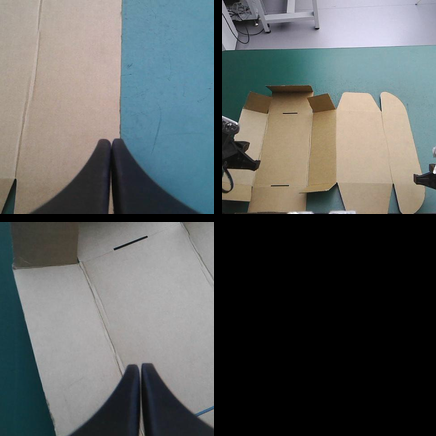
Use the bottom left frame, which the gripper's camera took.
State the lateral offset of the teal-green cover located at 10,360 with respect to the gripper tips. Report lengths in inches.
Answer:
left by 7.4 inches
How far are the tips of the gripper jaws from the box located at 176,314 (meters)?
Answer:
0.228 meters
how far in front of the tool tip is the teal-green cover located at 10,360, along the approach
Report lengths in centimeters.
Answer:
19.9 centimeters
